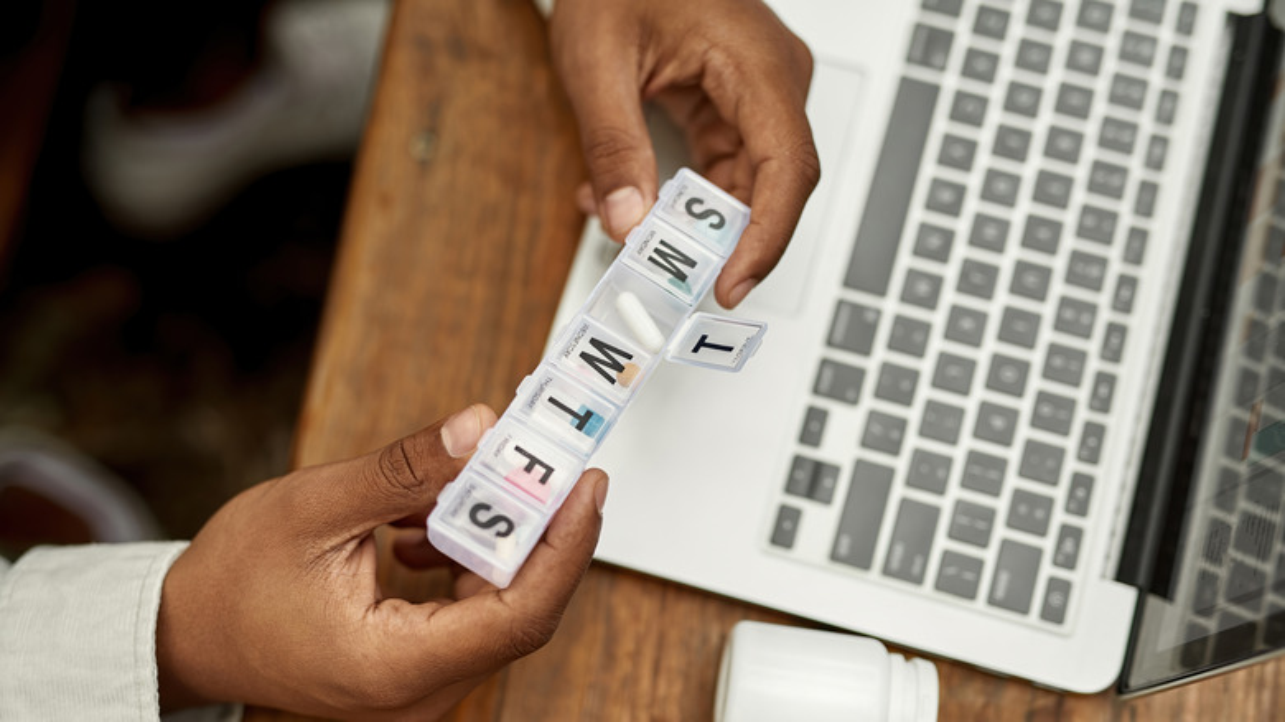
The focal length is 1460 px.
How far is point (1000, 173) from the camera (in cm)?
59.5
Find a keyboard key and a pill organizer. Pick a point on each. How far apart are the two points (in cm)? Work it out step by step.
Keyboard key: pixel (892, 188), depth: about 59.3 cm
Pill organizer: pixel (597, 376), depth: about 48.4 cm
Gap across the image: about 13.8 cm
Depth gap = 59.3 - 48.4 = 10.9 cm
Straight-line distance = sqrt(gap across the image^2 + depth gap^2) = sqrt(13.8^2 + 10.9^2) = 17.6 cm
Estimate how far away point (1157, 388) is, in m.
0.581
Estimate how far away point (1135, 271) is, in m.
0.590
